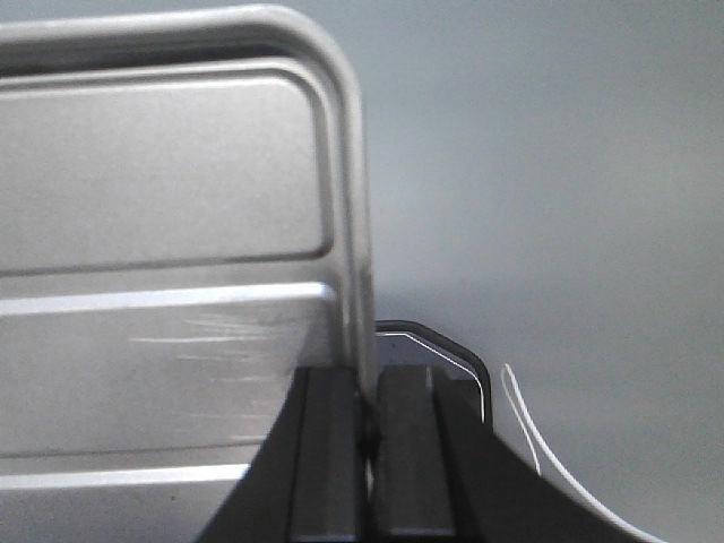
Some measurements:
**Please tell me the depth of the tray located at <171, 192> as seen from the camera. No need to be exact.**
Roughly 5 inches

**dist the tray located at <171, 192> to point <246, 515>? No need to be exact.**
Roughly 3 inches

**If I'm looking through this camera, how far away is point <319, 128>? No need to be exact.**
Roughly 5 inches

